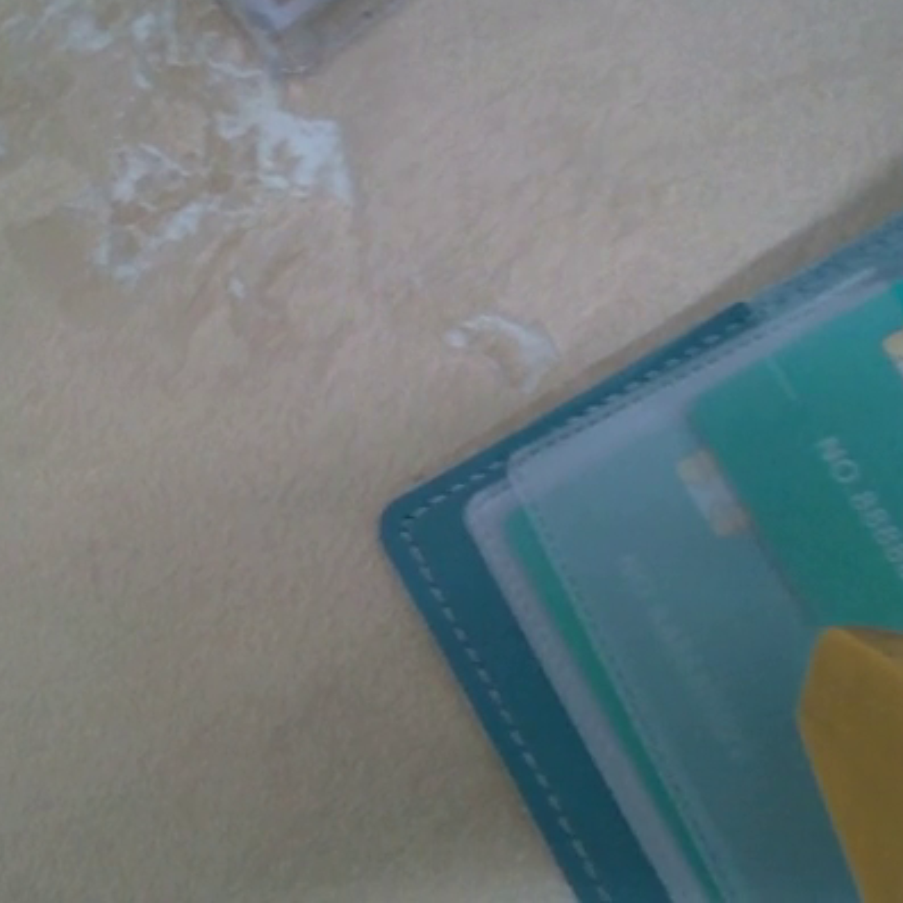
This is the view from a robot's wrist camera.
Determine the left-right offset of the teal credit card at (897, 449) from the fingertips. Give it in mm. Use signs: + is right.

65

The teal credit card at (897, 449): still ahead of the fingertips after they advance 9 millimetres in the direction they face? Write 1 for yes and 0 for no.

1

